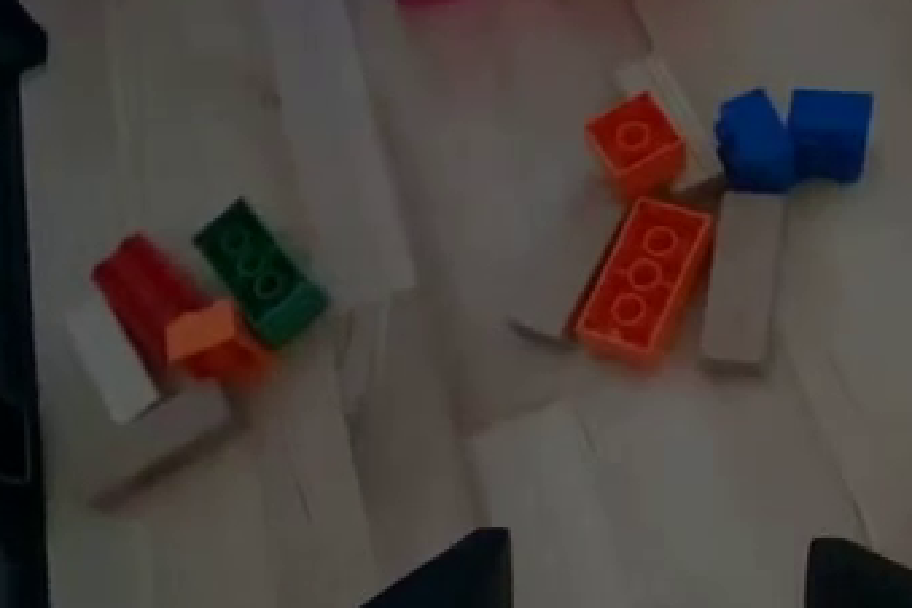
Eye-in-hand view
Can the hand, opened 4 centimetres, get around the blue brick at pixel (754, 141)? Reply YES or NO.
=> YES
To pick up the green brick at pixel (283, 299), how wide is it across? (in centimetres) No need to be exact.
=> 3 centimetres
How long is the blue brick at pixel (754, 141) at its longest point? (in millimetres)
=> 41 millimetres
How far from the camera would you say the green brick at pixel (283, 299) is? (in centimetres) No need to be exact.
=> 38 centimetres
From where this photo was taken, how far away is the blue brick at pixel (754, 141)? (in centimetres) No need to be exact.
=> 35 centimetres
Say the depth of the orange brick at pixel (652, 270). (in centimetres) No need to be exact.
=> 35 centimetres
